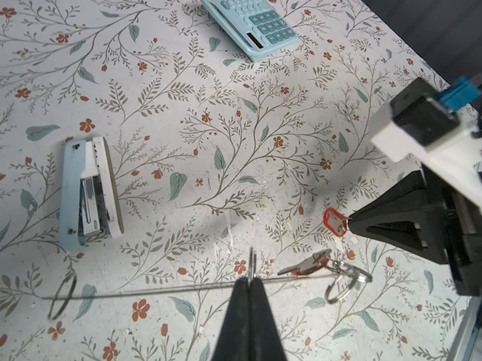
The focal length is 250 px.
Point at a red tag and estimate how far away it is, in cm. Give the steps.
Position in the image: (333, 219)
Edges: (324, 212), (346, 231)
Size in pixels = sqrt((346 - 324)^2 + (231 - 212)^2) = 29 px
Real size: about 3.6 cm
Depth = focal length * real size / size in pixels = 250 * 3.6 / 29 = 31.0 cm
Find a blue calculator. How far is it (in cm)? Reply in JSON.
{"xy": [248, 18], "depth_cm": 41.8}
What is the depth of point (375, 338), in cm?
28.8
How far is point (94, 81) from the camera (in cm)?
32.8
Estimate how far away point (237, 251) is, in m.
0.288
